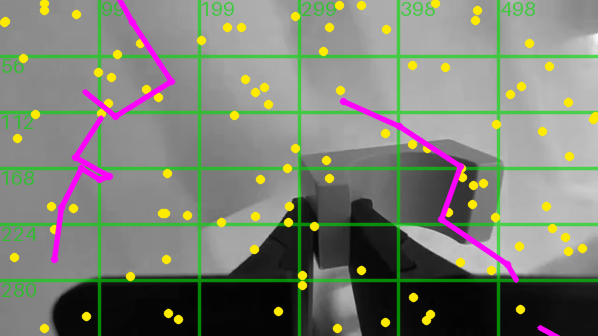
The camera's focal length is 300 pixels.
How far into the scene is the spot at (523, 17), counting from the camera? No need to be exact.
211 mm
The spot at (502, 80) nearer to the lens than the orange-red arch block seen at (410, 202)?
no
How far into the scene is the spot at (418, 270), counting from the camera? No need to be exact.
61 mm
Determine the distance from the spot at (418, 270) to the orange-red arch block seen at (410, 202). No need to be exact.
49 mm
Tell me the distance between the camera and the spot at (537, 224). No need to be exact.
236 mm
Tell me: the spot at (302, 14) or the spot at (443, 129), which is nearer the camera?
the spot at (302, 14)
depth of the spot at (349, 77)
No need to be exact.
193 mm
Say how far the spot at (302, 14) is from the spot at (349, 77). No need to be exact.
48 mm
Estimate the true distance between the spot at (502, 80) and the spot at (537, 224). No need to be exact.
118 mm
